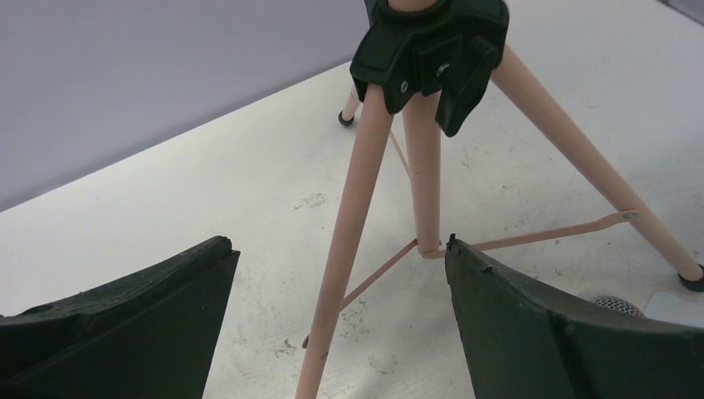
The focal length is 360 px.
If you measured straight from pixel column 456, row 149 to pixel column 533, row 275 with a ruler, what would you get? 160 mm
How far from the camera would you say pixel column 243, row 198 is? 440 mm
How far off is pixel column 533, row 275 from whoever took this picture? 322 mm
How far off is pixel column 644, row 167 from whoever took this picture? 351 mm
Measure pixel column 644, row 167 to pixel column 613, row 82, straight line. 120 mm
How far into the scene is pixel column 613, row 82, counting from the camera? 411 mm
